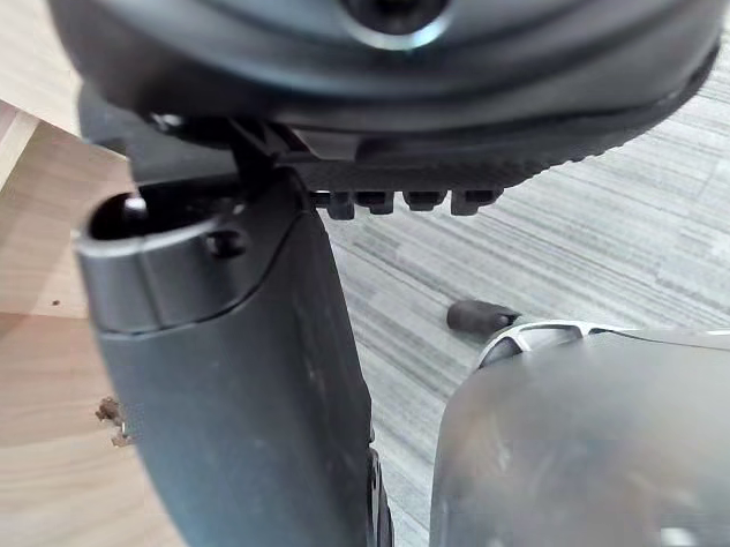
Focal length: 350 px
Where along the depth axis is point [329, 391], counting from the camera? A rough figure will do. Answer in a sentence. The depth of point [329, 391] is 2in.
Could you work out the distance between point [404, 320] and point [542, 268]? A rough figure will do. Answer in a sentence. The distance from point [404, 320] to point [542, 268] is 10in.
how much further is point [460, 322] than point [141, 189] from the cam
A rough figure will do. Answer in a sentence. Point [460, 322] sits deeper in the scene than point [141, 189], by 21in.
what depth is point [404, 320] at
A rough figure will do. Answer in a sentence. As far as I can tell, point [404, 320] is 25in from the camera.
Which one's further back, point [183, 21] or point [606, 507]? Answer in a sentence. Checking point [183, 21] against point [606, 507], the farther from the camera turns out to be point [606, 507].
